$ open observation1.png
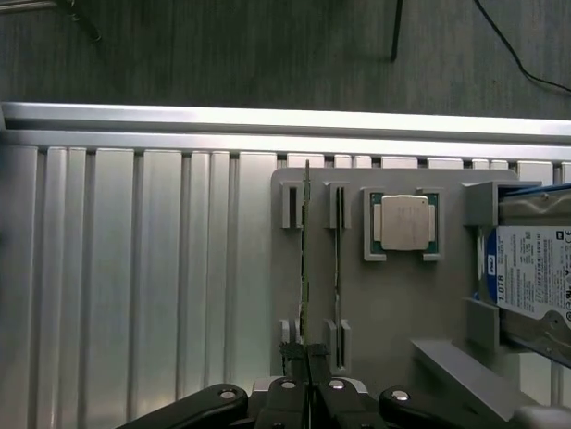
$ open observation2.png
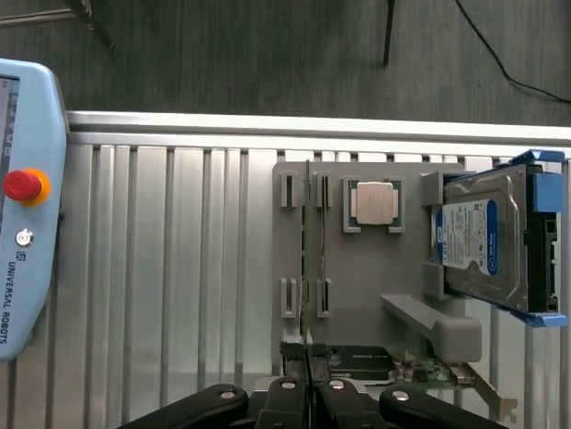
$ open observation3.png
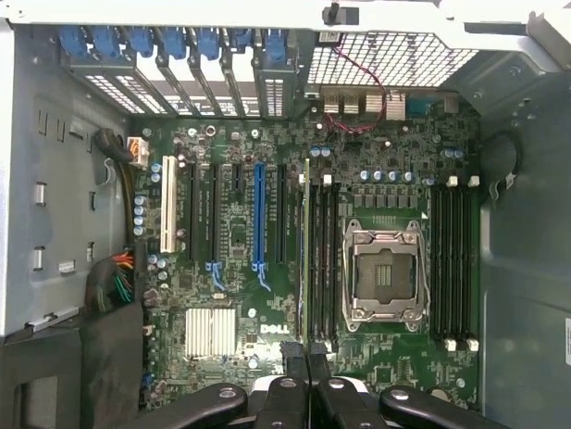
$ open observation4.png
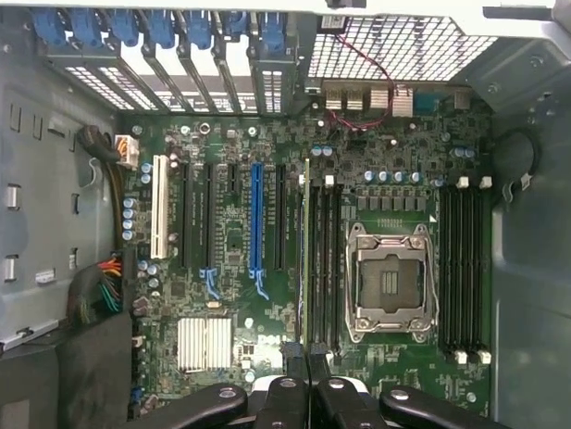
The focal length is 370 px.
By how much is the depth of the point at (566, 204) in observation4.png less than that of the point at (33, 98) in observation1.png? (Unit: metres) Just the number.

0.892

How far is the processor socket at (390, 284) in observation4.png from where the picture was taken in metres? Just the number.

0.315

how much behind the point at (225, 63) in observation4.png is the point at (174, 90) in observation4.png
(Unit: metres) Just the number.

0.047

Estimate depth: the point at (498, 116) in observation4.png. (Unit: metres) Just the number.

0.311

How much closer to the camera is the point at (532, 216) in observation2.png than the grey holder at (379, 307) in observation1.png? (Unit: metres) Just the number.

0.053

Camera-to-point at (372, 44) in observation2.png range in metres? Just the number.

1.279

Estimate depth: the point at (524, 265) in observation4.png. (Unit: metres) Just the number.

0.283

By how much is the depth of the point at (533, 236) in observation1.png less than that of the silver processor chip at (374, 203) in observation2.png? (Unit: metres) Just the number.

0.145

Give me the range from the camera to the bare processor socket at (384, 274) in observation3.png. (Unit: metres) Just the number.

0.336

